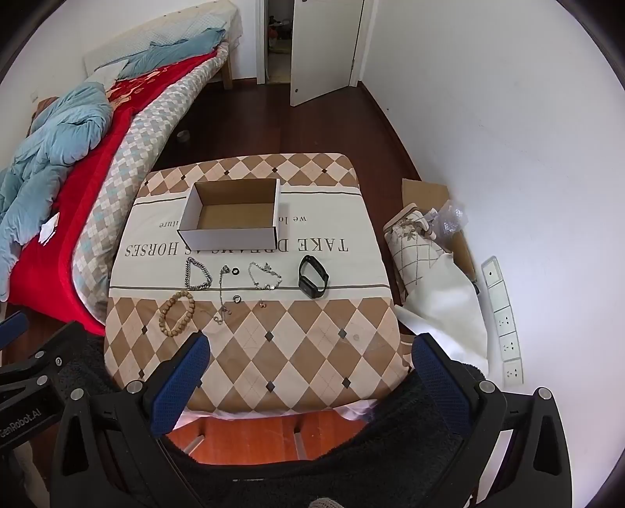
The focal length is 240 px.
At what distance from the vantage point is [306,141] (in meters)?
1.312

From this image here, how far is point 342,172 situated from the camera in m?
0.562

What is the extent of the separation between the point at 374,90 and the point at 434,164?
3.559 ft

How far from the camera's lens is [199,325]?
0.374 meters

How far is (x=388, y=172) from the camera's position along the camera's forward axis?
125.1cm

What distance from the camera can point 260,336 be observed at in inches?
14.85

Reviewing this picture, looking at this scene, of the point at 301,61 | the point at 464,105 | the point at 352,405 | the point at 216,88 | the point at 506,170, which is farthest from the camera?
the point at 216,88

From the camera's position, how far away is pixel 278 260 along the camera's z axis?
442 millimetres

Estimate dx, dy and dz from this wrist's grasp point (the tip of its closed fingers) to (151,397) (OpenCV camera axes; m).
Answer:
(-0.054, 0.008, -0.071)

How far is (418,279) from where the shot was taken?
72.4 cm

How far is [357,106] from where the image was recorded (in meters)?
1.608

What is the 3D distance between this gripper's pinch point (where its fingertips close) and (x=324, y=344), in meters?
0.267

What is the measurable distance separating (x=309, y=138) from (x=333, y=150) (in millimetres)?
179

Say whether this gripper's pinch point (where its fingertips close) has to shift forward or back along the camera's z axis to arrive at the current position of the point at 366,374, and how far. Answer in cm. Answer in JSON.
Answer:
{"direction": "forward", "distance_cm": 23.2}

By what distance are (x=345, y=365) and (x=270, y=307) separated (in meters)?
0.158

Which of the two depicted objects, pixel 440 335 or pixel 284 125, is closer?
pixel 440 335

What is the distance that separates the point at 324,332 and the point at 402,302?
0.520 metres

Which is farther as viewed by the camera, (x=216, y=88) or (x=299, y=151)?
(x=216, y=88)

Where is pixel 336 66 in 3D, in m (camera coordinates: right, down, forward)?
(0.213, -1.654, 1.485)

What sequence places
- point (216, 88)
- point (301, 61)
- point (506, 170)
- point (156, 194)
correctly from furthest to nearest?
point (216, 88) → point (301, 61) → point (506, 170) → point (156, 194)

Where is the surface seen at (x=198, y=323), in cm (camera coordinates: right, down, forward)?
(-19.3, 9.9, 37.6)

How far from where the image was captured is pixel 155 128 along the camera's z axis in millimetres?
650

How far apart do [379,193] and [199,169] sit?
0.902 m

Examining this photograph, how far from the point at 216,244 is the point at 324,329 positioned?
0.812ft

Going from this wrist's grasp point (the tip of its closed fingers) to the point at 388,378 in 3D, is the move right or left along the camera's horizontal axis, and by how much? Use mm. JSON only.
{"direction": "right", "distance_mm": 130}

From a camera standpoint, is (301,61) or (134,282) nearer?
(134,282)

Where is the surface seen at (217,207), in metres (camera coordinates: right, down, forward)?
(-0.203, -0.126, 0.486)
